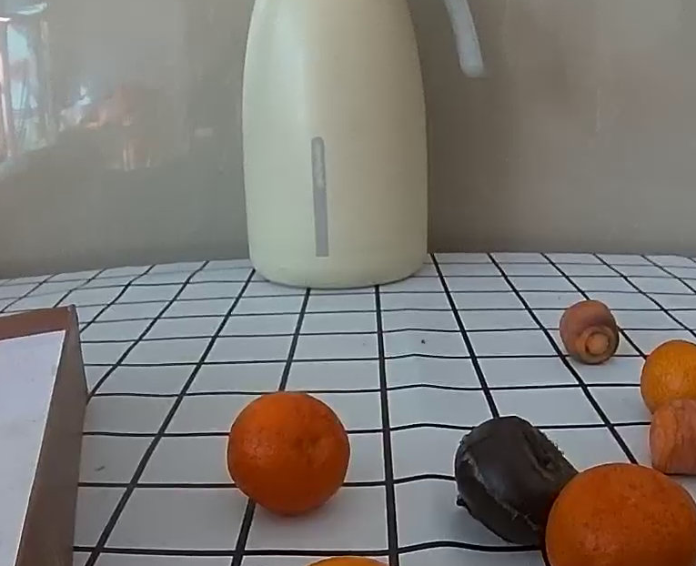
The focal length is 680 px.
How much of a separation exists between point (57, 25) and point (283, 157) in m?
0.30

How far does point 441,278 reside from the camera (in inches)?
19.26

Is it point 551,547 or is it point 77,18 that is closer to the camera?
point 551,547

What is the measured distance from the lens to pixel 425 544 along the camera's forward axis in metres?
0.19

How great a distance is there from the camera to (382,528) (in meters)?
0.20

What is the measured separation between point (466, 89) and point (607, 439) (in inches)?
15.27

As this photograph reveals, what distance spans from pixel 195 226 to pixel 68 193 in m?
0.13

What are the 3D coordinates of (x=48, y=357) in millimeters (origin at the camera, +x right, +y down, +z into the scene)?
(-138, 30, 293)

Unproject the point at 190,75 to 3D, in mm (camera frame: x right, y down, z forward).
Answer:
(-136, -189, 575)

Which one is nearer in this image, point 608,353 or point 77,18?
point 608,353

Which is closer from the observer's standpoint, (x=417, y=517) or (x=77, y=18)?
(x=417, y=517)

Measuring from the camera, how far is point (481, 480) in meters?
0.19

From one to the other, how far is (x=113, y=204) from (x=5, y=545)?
1.480 ft

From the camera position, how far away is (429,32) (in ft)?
1.82

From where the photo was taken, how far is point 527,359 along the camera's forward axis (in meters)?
0.34

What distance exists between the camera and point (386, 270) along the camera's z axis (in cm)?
47.4

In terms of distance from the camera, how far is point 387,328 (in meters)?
0.39

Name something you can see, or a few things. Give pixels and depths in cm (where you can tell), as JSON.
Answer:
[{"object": "dark fruit", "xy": [508, 477], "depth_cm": 18.4}, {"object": "box", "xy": [47, 471]}, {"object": "carrot chunk", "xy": [690, 437], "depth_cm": 21.7}, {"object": "cream jug", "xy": [336, 106], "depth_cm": 44.1}, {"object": "big orange", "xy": [624, 538], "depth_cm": 14.7}]
